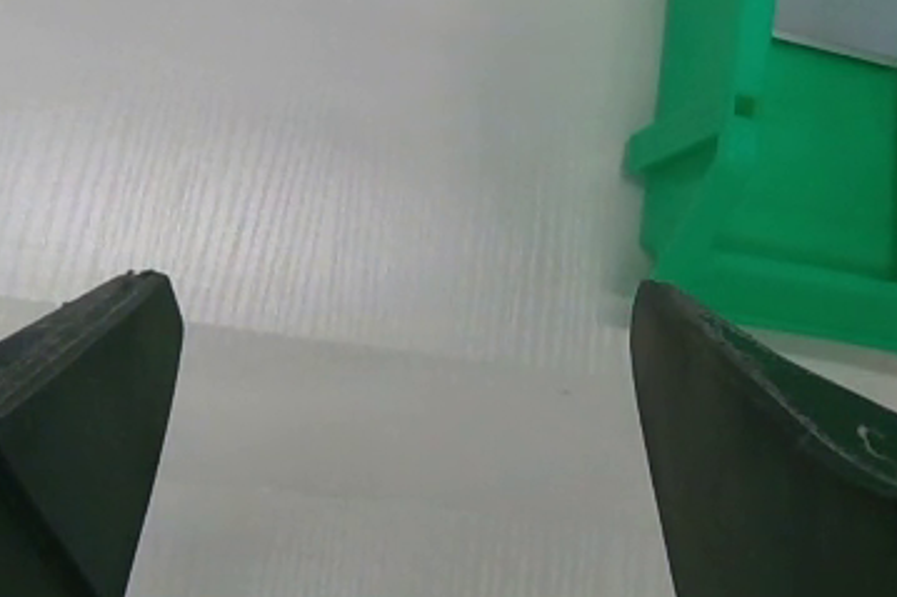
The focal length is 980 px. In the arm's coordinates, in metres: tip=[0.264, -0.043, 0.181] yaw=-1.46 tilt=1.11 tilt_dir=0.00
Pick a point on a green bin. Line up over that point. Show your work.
Green bin: at (838, 198)
Where the gripper would land: (307, 340)
Offset right in the picture ≈ 0.191 m
Offset up in the picture ≈ 0.055 m
Picture right, in the arm's axes = (cos(yaw), sin(yaw)) = (cos(-1.46), sin(-1.46)) = (0.111, -0.994)
Picture up, in the arm's axes = (-sin(yaw), cos(yaw)) = (0.994, 0.111)
Move = offset right × picture right + offset up × picture up = 0.191 × (0.111, -0.994) + 0.055 × (0.994, 0.111) = (0.076, -0.184) m
Goal = tip + move = (0.264, -0.043) + (0.076, -0.184) = (0.340, -0.227) m
Distance to move = √(0.076² + (-0.184)²) = 0.199 m
Lined up before the move (within 0.02 m)? 0.199 ≥ 0.02, so no
